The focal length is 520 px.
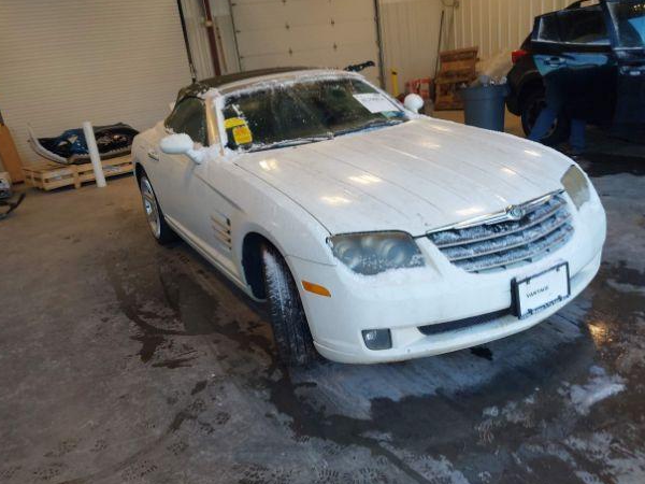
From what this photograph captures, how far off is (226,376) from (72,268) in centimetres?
245

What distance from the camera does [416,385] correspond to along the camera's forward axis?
2220mm

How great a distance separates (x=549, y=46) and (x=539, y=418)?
454 centimetres

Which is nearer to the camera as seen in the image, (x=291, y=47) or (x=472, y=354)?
(x=472, y=354)

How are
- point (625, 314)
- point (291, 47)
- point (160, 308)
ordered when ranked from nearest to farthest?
point (625, 314) < point (160, 308) < point (291, 47)

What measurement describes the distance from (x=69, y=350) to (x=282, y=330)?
1.42m

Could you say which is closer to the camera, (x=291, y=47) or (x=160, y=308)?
(x=160, y=308)

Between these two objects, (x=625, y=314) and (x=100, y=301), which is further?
(x=100, y=301)

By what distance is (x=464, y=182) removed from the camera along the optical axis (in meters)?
2.18

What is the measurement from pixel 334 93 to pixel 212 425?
7.06ft

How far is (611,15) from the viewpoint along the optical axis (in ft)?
15.6

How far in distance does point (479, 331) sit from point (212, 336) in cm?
151

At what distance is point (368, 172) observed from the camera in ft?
7.70

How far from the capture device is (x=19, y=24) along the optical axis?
8543mm

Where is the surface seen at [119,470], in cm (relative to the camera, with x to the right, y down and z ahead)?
(-76, 85, 194)

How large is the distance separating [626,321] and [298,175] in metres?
1.71

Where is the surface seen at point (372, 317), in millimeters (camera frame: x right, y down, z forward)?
(181, 274, 1887)

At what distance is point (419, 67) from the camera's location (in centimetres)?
1217

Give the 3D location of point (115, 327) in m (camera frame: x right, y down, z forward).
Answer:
(-1.25, 0.52, 3.13)

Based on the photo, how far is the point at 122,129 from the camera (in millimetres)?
8547

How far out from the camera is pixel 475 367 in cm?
229

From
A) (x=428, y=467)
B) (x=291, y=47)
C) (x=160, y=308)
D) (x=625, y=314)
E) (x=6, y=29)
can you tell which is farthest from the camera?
(x=291, y=47)

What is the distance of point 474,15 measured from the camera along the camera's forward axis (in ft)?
36.5
